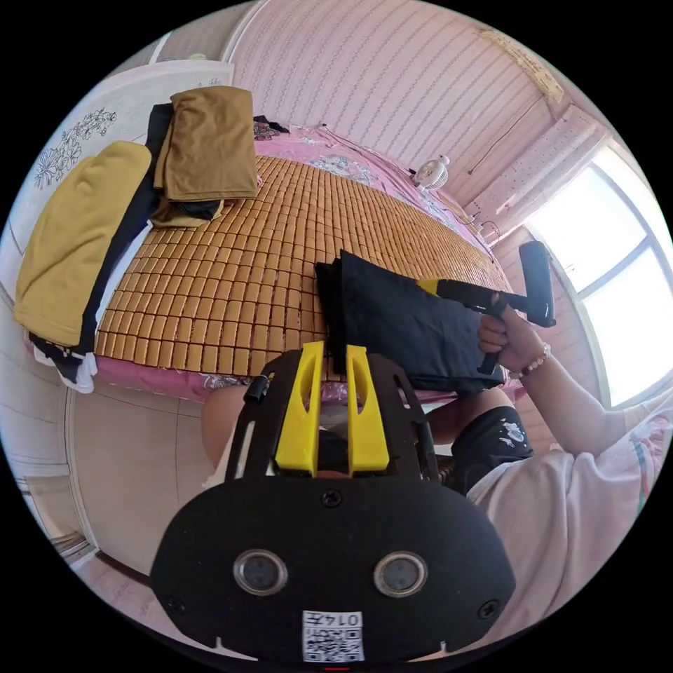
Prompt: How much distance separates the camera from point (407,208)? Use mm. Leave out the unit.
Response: 739

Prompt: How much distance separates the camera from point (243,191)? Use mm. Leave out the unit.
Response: 329

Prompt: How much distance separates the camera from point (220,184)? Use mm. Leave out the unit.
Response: 274

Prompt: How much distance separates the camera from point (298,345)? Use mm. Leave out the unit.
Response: 299

